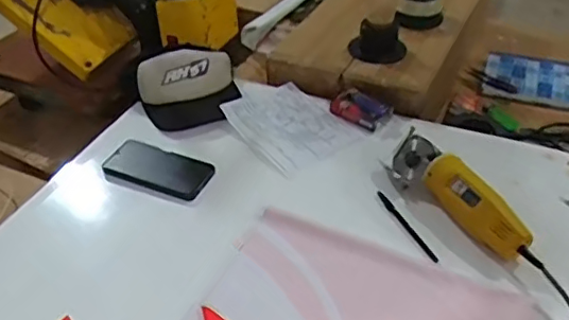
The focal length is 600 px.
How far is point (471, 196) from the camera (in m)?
0.82
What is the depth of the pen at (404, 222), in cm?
86.5
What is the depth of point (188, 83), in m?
1.04
